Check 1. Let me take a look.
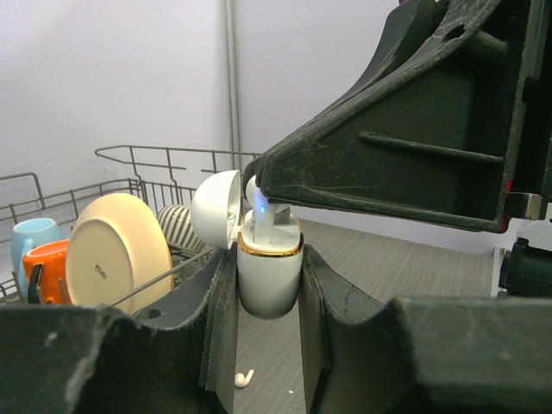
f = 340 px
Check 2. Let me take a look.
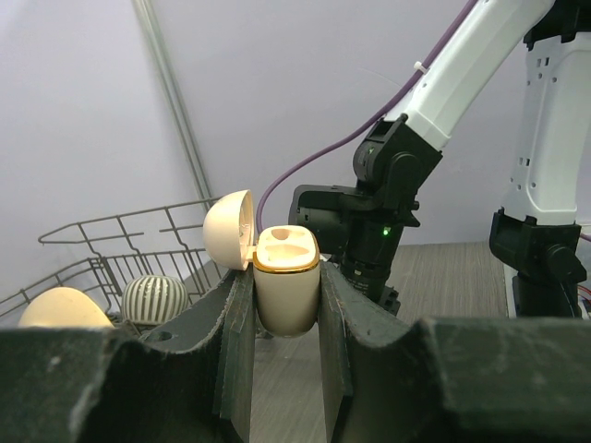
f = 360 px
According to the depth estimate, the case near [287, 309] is 4.7 in from the camera.
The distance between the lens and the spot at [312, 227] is 14.0 in.
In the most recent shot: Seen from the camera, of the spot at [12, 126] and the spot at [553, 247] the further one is the spot at [12, 126].
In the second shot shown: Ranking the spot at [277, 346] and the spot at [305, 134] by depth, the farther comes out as the spot at [305, 134].
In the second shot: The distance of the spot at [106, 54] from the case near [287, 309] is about 35.0 in.
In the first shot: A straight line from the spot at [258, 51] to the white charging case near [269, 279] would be 36.9 in long.
